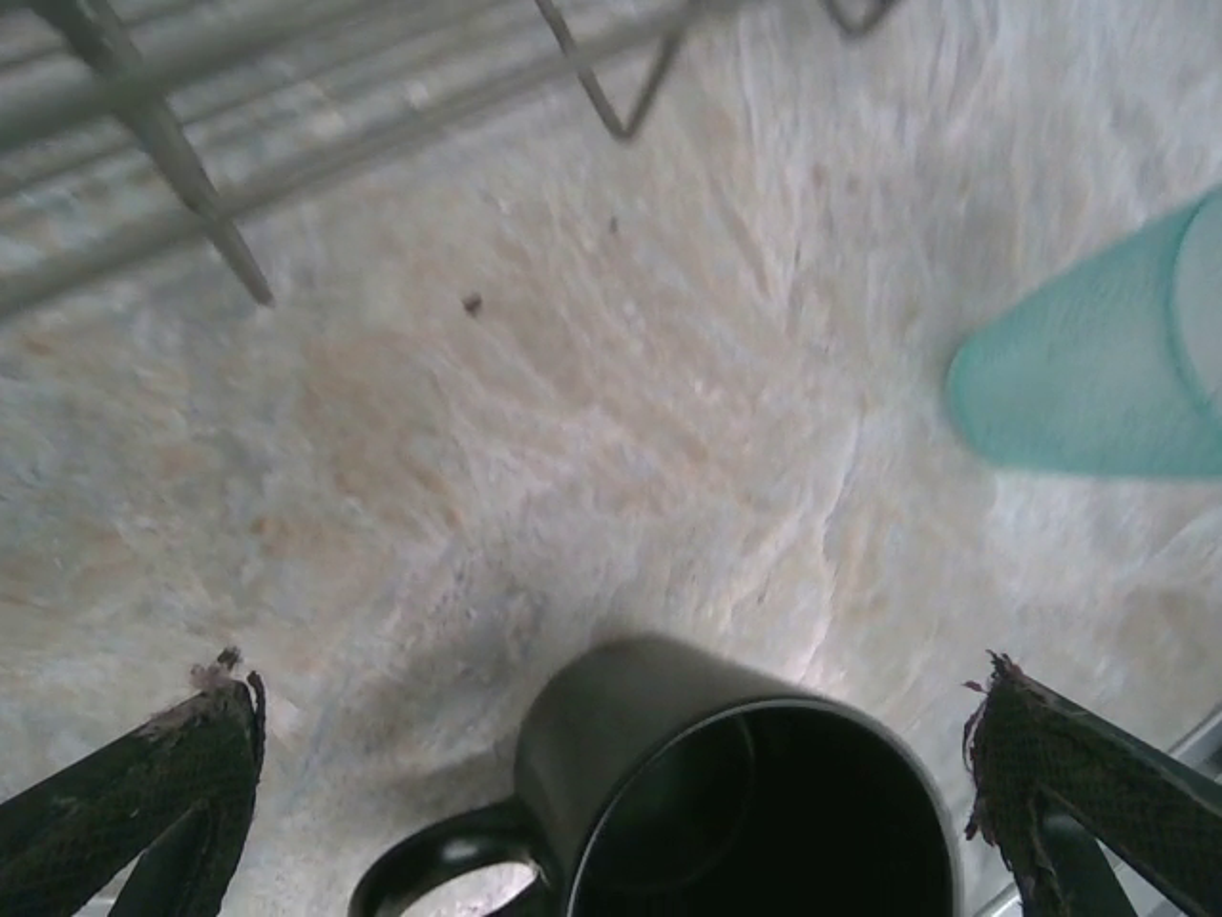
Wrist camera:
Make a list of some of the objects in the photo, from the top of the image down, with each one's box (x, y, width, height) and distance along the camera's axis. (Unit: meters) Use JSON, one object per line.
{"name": "metal wire rack", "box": [0, 0, 750, 319], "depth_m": 0.218}
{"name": "teal plastic cup", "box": [947, 191, 275, 287], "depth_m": 0.193}
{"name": "black mug", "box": [349, 636, 611, 281], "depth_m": 0.226}

